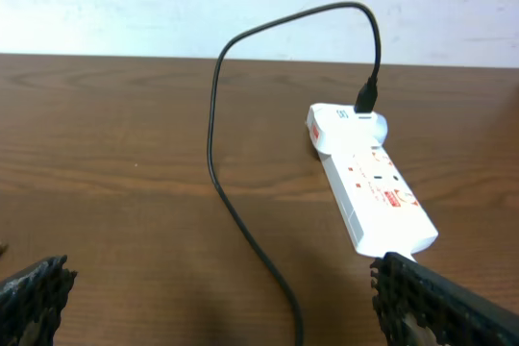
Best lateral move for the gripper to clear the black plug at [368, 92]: left.
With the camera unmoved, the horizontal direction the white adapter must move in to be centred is left.
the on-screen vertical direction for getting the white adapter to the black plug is up
